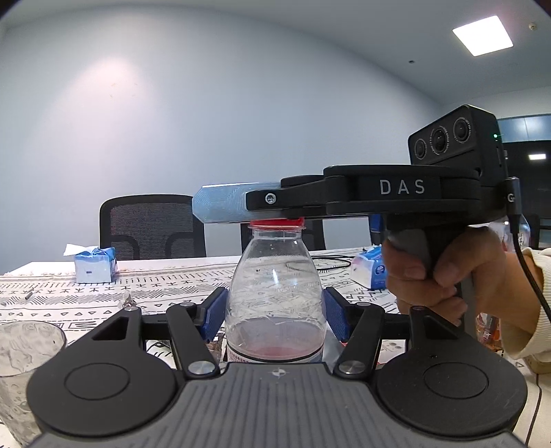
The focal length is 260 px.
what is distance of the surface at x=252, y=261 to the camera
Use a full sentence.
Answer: The range from the camera to the surface at x=252, y=261 is 0.129 meters.
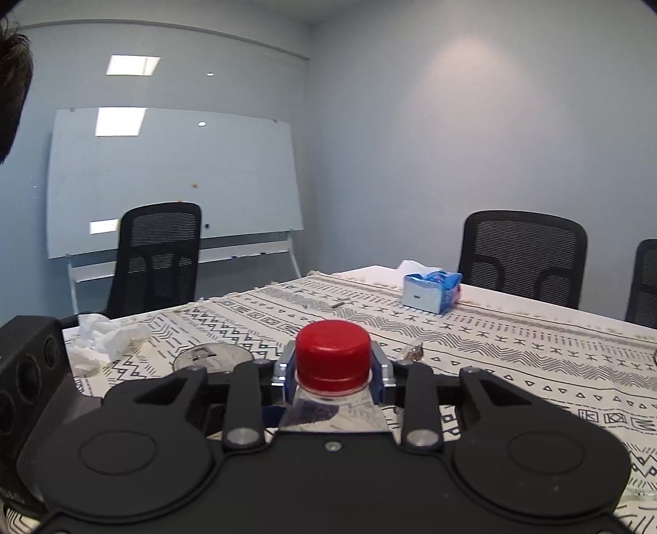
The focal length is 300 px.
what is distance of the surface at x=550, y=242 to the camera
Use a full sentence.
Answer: The range from the camera to the surface at x=550, y=242 is 0.808 meters.
